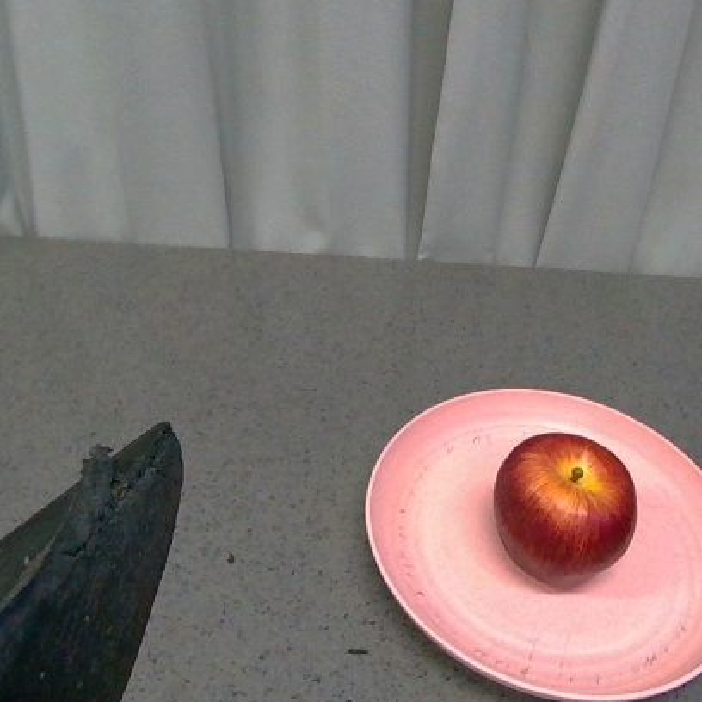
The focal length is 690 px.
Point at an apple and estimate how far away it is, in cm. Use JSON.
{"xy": [565, 492], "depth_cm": 36.9}
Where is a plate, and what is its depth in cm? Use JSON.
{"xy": [652, 621], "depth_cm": 38.3}
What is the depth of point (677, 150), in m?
0.660
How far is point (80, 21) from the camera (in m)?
0.607
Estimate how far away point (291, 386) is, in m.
0.546
